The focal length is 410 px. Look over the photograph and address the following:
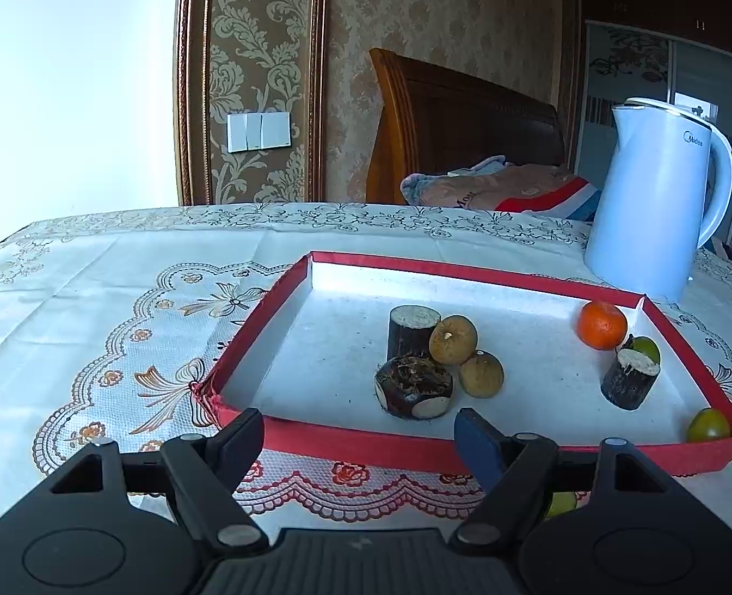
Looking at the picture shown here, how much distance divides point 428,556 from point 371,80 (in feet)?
4.38

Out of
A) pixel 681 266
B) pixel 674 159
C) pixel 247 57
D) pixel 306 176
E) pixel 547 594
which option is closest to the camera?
pixel 547 594

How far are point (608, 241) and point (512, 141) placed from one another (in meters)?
1.62

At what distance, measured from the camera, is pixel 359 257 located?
34.4 cm

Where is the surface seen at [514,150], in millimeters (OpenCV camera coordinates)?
(732, -734, 1841)

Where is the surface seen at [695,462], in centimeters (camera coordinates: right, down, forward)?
(19.6, 9.4, 16.6)

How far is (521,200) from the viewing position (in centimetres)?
117.3

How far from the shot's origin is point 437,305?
0.34 meters

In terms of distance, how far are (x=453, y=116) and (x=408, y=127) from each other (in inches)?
12.55

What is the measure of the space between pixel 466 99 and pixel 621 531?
65.90 inches

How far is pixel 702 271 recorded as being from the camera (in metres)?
0.52

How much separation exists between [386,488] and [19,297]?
0.41 m

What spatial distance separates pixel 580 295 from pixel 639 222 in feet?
0.54

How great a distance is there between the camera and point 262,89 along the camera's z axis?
2.834 ft

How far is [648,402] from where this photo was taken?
0.774 ft

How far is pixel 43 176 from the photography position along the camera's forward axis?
616 mm

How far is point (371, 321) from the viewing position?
0.31 m

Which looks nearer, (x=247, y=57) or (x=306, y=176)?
(x=247, y=57)

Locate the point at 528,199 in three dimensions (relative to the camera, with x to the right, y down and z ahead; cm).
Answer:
(52.8, -32.3, 123.3)

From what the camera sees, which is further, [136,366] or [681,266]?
[681,266]

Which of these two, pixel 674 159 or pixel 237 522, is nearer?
pixel 237 522

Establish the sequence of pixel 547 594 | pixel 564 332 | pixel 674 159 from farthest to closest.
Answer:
pixel 674 159 > pixel 564 332 > pixel 547 594

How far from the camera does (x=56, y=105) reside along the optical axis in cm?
57.8
